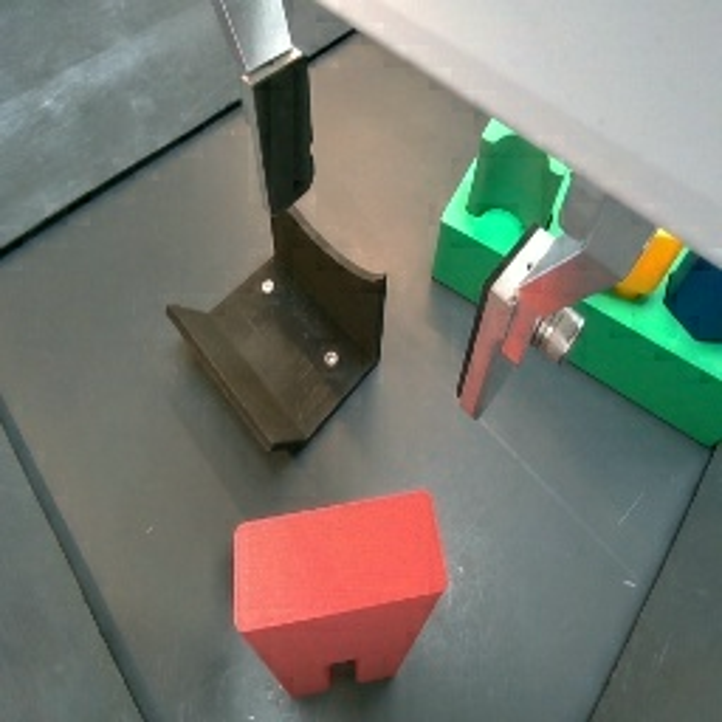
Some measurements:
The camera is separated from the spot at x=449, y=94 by 0.507 meters.
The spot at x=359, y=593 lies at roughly 0.130 meters from the camera.
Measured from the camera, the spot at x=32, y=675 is 0.221 meters away.
